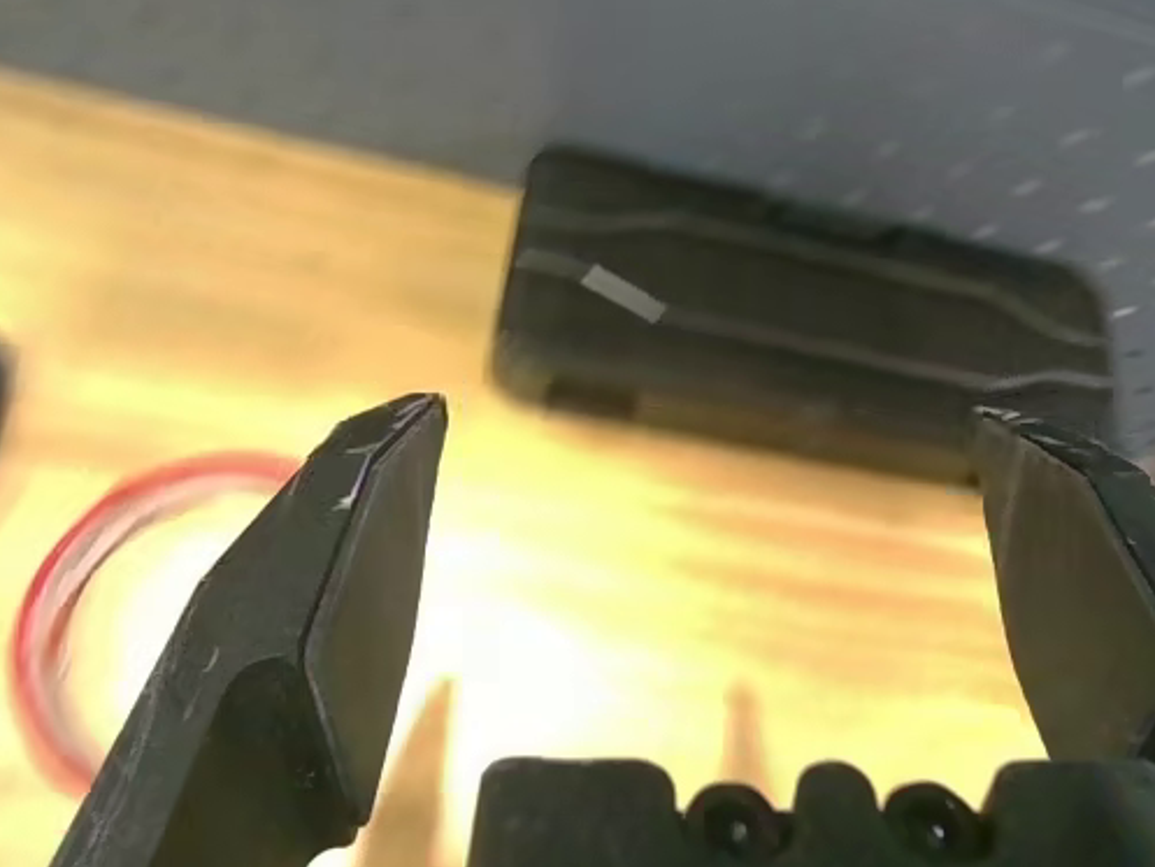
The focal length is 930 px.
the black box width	8.1 cm
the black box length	19.4 cm
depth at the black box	28.0 cm
